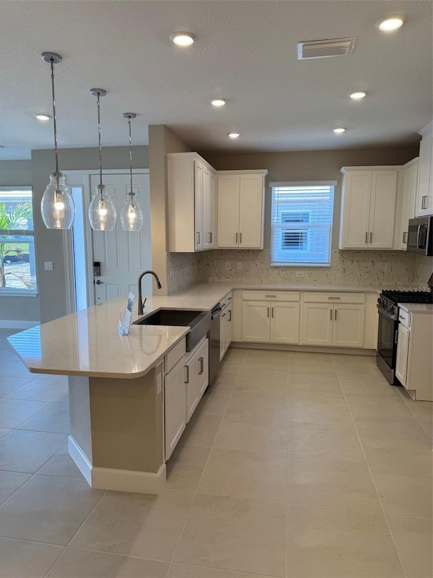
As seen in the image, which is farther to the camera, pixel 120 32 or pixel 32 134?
pixel 32 134

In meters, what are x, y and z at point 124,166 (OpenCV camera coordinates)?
(-1.24, -1.64, 5.09)

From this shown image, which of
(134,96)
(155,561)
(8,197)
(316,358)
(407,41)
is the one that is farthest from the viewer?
(8,197)

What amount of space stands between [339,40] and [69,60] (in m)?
1.68

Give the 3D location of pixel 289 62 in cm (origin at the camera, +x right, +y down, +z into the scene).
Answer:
(47, -147, 247)

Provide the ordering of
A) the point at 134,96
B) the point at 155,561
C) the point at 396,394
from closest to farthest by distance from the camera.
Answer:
the point at 155,561, the point at 134,96, the point at 396,394

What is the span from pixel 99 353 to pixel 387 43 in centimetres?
246

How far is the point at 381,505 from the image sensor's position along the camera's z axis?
7.29 ft

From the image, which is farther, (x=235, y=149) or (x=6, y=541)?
(x=235, y=149)

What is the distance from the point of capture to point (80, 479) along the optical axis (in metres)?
2.45

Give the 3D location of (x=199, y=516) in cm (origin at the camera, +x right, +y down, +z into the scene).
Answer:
(-9, 128, 213)

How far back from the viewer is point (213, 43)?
7.29ft

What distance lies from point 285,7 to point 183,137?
268 cm

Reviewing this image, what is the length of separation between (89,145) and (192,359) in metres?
3.46

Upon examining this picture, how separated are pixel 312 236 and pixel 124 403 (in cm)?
396

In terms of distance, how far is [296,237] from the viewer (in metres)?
5.46

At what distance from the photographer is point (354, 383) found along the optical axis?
4074 mm

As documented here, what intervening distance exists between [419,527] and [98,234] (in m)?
4.68

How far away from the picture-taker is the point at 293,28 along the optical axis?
2.06 meters

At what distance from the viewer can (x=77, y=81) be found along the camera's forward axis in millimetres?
2779

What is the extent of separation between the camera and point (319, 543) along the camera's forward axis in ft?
6.37

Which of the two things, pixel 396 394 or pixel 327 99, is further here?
pixel 396 394

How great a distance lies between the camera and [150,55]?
7.80 feet
